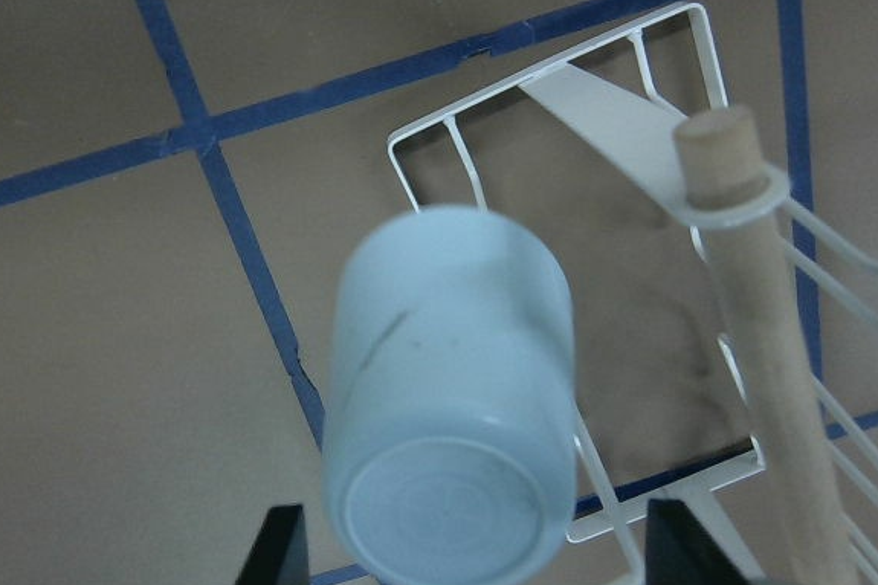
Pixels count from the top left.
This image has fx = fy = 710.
Input: How much left-right adjustment before the fingers are lined up with the wooden-tipped rod at (716, 167) (cm)?
Output: 3.9 centimeters right
Input: To line the hand up with the IKEA cup at (449, 365), how far left or right, and how far up or down (cm)?
Output: 0.5 centimeters left / 3.6 centimeters up
Input: What's the depth to the wooden-tipped rod at (716, 167) (cm)?
Output: 12.1 centimeters
Input: How far to the side of the end effector does the rack at (619, 132) lie (cm)?
Output: 3.8 centimeters right
Input: How far from the camera would you say the IKEA cup at (449, 365) is (cm)?
Output: 16.4 centimeters
Input: How far ahead of the fingertips, along the approach axis, is the rack at (619, 132) (cm)?
Output: 2.8 centimeters
